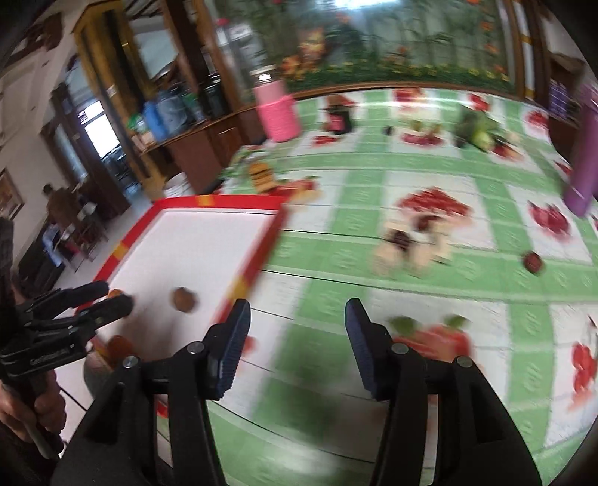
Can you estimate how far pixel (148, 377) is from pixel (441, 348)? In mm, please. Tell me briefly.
Close to 181 millimetres.
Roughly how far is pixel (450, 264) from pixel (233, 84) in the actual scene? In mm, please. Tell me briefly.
Close to 1510 millimetres.
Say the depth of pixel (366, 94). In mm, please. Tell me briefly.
The depth is 480 millimetres.
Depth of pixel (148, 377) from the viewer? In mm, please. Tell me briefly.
Pixel (148, 377) sits about 61 millimetres away.
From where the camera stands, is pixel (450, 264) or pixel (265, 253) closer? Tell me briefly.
Should be pixel (450, 264).
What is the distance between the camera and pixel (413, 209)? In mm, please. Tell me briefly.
About 241 millimetres from the camera.
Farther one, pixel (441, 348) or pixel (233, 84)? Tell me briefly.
Pixel (233, 84) is further away.
